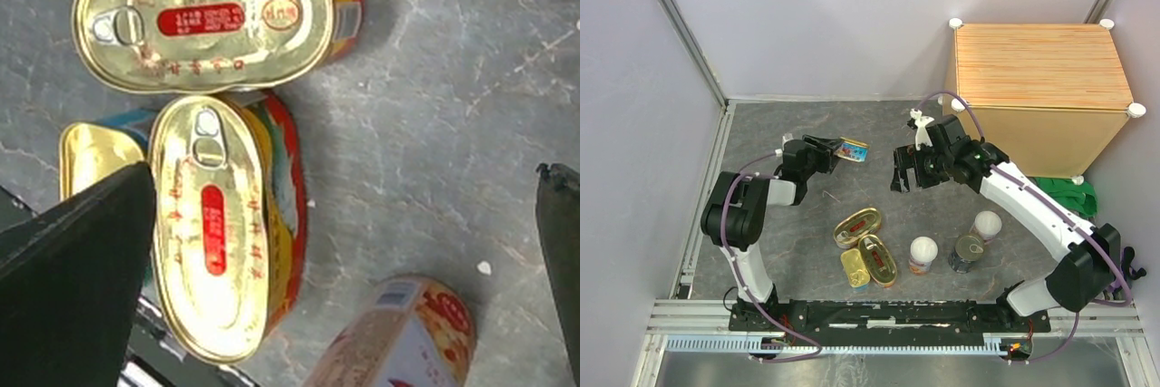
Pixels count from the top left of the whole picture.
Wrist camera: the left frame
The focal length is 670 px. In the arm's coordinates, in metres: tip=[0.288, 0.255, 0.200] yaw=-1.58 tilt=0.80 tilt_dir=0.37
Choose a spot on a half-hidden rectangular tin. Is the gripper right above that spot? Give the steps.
Half-hidden rectangular tin: at (98, 157)
Where the gripper would land: (484, 88)
Gap right in the picture ≈ -0.193 m
Gap up in the picture ≈ -0.040 m
Picture right, in the arm's axes = (cos(yaw), sin(yaw)) = (cos(-1.58), sin(-1.58)) = (-0.009, -1.000)
Picture up, in the arm's axes = (-sin(yaw), cos(yaw)) = (1.000, -0.009)
Move = gap right · picture right + gap up · picture up = -0.193 · (-0.009, -1.000) + (-0.040) · (1.000, -0.009) = (-0.038, 0.193) m
Target = tip + move = (0.288, 0.255) + (-0.038, 0.193) = (0.250, 0.448) m
Distance to move = √((-0.038)² + 0.193²) = 0.197 m
Lined up (within 0.02 m)? 0.197 ≥ 0.02, so no
